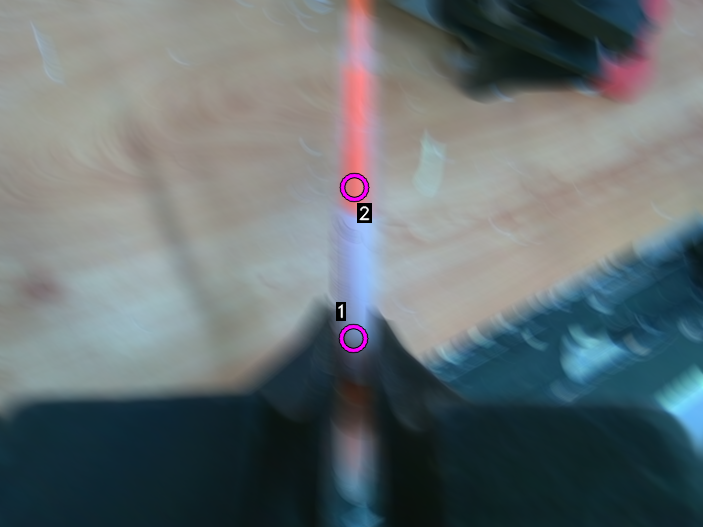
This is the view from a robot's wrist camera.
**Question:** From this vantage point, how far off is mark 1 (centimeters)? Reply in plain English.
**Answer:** It's roughly 10.9 centimeters from the lens.

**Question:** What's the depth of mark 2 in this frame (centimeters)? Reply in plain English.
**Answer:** 9.3 centimeters.

